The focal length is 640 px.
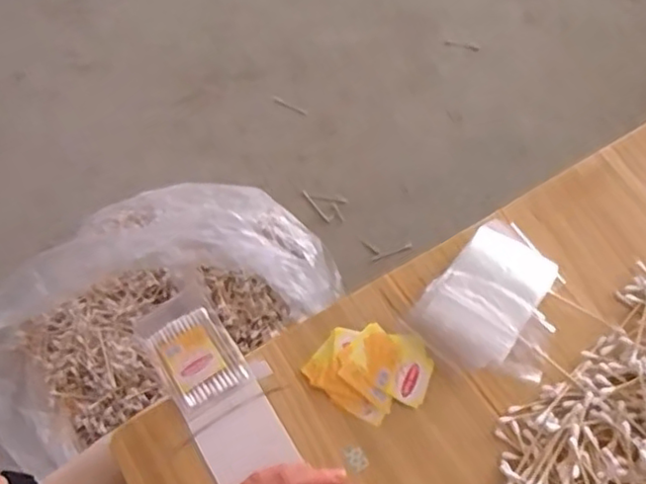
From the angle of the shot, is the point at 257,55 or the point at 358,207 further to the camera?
the point at 257,55

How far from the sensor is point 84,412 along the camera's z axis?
815 millimetres

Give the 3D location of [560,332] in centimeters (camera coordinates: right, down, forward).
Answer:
(18.2, 7.0, 50.8)

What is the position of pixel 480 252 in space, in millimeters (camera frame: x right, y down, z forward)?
(121, 8, 504)

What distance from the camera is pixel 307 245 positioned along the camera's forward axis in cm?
93.9

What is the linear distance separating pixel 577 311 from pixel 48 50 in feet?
3.730

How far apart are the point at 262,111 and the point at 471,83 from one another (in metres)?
0.405

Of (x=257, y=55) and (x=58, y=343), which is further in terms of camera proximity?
(x=257, y=55)

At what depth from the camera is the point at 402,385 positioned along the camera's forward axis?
19.28 inches

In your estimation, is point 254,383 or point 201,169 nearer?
point 254,383

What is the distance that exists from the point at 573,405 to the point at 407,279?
0.151 metres

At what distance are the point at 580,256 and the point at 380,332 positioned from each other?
0.184m

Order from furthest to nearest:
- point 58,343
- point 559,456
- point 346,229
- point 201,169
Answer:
point 201,169
point 346,229
point 58,343
point 559,456

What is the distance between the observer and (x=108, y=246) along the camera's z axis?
873 mm

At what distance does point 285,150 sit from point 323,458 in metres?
0.771

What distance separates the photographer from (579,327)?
511 mm

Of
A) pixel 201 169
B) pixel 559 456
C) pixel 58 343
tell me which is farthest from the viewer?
pixel 201 169

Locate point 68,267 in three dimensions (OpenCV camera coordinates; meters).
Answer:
(-0.351, 0.035, 0.870)

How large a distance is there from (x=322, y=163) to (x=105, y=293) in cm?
45.3

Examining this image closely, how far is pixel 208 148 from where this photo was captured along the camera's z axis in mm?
1197

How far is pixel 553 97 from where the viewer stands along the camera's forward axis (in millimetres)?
1242

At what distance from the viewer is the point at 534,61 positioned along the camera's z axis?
1.259 meters

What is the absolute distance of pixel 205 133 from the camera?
120.5 cm
